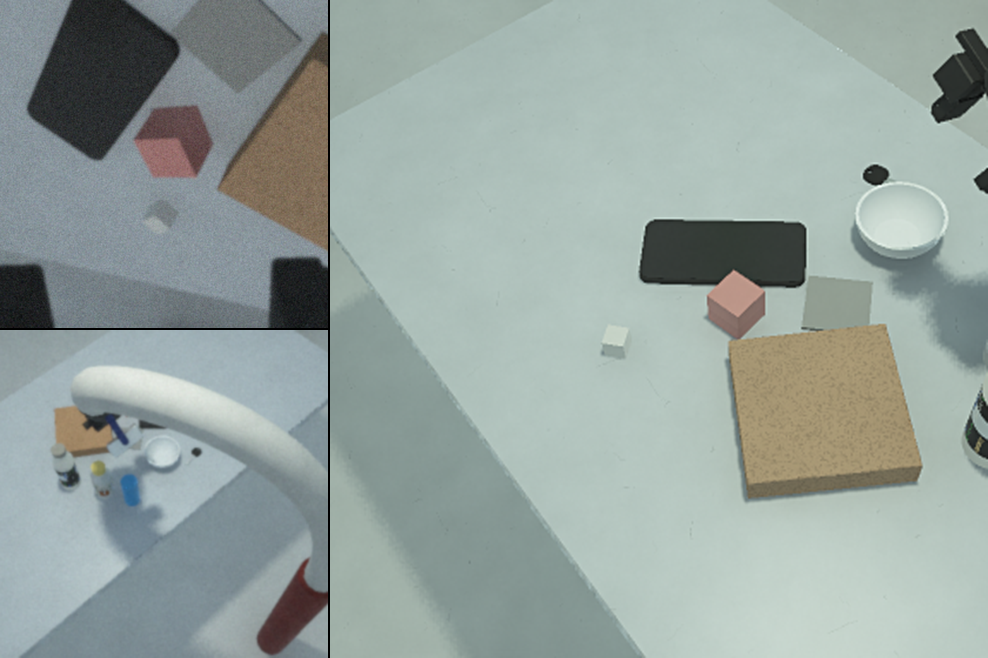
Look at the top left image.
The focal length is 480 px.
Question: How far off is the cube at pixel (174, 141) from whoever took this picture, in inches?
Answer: 12.5 in.

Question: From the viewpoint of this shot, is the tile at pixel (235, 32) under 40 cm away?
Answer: Yes.

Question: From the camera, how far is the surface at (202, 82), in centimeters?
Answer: 31.9 cm.

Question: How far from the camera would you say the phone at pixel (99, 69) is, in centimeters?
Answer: 33.8 cm.

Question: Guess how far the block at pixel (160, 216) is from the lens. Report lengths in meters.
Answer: 0.421 m.

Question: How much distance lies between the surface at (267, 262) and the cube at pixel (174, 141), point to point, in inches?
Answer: 7.1 in.

